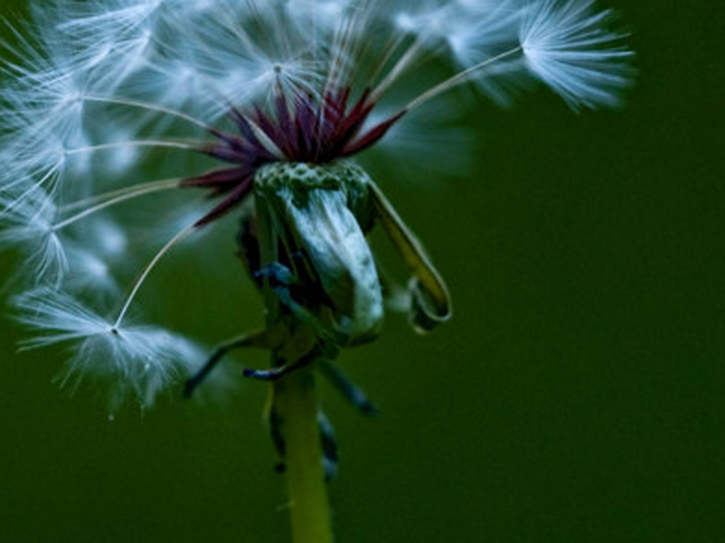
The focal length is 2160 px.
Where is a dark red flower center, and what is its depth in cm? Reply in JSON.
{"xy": [286, 139], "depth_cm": 11.9}
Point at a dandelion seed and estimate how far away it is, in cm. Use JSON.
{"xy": [264, 101], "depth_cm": 12.3}
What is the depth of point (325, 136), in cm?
11.9
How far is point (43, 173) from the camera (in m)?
0.127
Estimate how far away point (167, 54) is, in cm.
13.0
